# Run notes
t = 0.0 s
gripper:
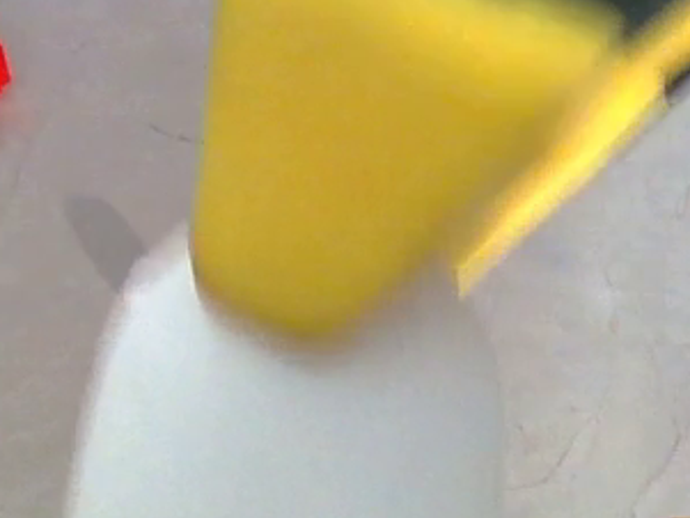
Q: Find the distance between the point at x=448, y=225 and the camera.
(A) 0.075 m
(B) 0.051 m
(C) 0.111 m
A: (A) 0.075 m
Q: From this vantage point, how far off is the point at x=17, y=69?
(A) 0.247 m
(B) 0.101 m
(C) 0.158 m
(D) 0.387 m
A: (D) 0.387 m
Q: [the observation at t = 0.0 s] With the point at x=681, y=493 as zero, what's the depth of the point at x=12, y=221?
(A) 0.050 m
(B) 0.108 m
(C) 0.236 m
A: (A) 0.050 m
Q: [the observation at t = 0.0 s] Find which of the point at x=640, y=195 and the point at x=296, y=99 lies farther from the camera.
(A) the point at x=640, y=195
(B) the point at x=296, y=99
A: (A) the point at x=640, y=195
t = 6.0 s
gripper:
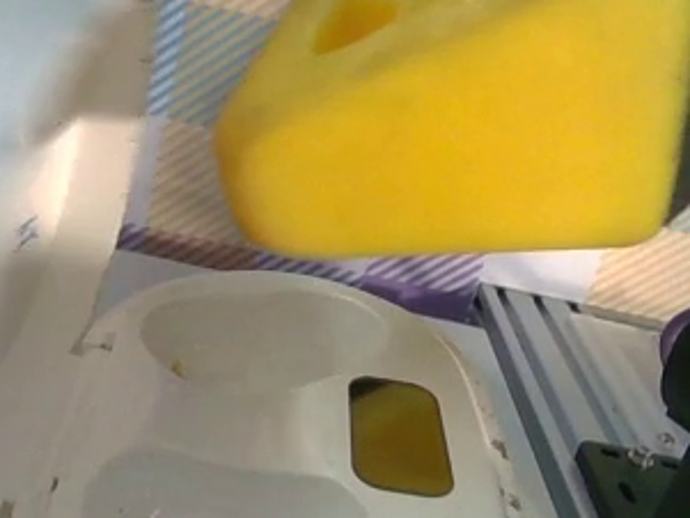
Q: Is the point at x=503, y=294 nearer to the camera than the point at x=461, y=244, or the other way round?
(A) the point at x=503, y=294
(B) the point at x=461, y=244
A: (B) the point at x=461, y=244
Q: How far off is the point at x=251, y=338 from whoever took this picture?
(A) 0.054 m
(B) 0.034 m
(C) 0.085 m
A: (C) 0.085 m
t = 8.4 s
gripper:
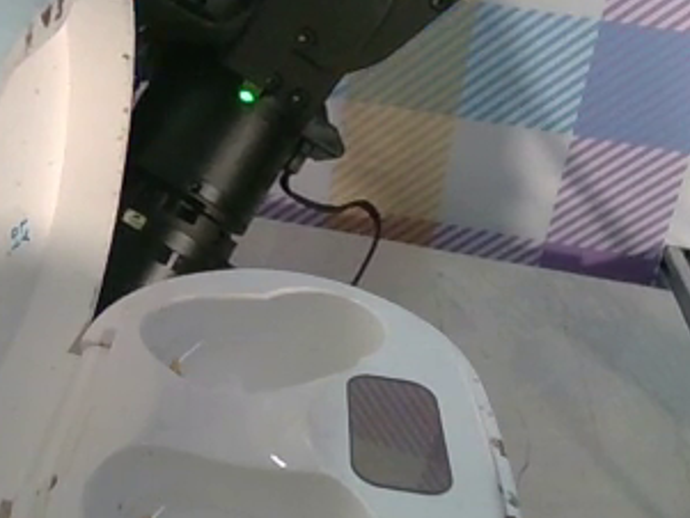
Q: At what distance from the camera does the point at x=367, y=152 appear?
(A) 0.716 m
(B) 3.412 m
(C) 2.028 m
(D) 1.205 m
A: (A) 0.716 m
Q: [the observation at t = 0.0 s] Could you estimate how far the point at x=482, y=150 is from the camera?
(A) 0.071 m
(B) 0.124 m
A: (A) 0.071 m
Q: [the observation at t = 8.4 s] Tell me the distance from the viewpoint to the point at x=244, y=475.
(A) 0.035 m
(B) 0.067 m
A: (B) 0.067 m
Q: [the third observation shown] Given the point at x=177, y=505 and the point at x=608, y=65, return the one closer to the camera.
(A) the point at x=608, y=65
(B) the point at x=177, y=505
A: (B) the point at x=177, y=505
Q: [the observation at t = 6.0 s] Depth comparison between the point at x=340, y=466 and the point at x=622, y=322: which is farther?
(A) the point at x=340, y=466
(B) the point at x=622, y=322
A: (B) the point at x=622, y=322
